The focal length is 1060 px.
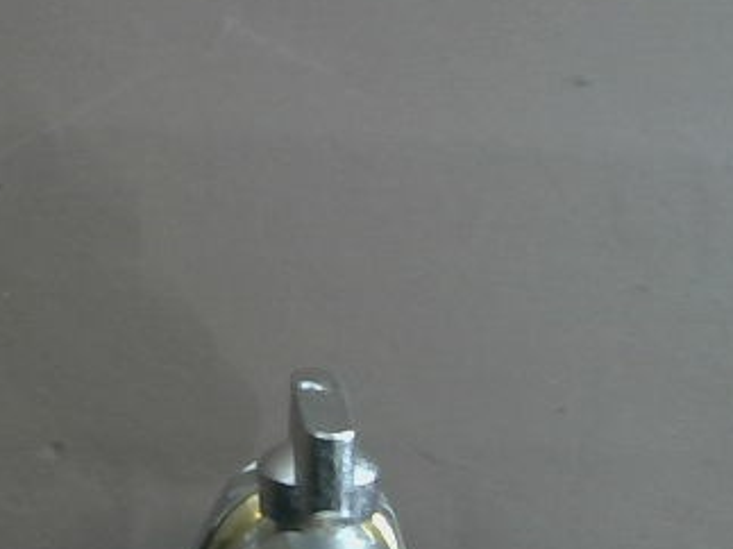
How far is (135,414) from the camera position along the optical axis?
0.827ft

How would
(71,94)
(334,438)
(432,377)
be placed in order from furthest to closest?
(432,377) → (71,94) → (334,438)

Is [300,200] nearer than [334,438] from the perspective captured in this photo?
No

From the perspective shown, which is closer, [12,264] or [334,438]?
[334,438]

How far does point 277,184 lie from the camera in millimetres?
251

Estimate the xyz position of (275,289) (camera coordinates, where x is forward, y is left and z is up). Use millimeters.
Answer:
(254, 22, -4)

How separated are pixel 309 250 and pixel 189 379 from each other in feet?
0.14

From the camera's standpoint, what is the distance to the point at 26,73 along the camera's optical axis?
23.8cm

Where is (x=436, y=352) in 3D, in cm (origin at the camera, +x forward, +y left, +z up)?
(26.2, -1.7, -1.9)

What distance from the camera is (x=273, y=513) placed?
7.41 inches

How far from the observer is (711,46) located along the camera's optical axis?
263 millimetres

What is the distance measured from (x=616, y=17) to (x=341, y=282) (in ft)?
0.30

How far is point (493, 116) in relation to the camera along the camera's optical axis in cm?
25.7

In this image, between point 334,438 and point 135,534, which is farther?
point 135,534

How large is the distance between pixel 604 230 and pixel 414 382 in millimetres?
59

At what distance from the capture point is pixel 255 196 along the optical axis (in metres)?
0.25

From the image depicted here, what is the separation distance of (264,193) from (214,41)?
0.04m

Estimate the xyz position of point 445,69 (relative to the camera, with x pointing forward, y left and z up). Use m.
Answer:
(0.254, -0.019, 0.049)

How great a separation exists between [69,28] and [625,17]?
0.13 metres

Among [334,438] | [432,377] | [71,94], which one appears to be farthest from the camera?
[432,377]

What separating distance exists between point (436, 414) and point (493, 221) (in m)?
0.05

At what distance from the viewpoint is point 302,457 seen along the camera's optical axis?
18.5cm

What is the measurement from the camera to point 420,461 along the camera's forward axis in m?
0.26
